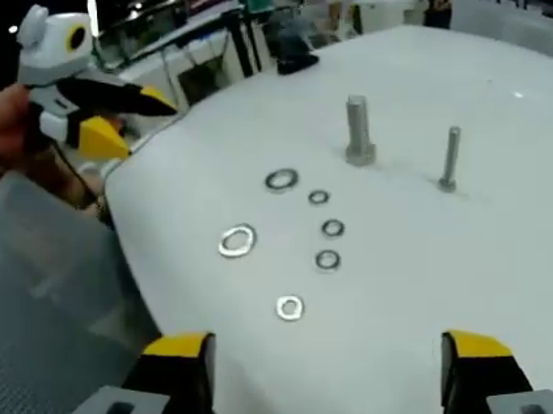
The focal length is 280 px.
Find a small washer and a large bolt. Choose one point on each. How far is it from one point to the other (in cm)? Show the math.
Small washer: pixel (283, 180), depth ~ 28.1 cm
Large bolt: pixel (362, 148), depth ~ 26.9 cm
Offset across the image ~ 8.5 cm
Depth offset = 28.1 - 26.9 = 1.2 cm
Straight-line distance = sqrt(offset across the image**2 + depth offset**2) = sqrt(8.5**2 + 1.2**2) = 8.6 cm
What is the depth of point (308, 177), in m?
0.28
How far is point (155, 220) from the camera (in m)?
0.27
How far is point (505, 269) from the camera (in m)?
0.17
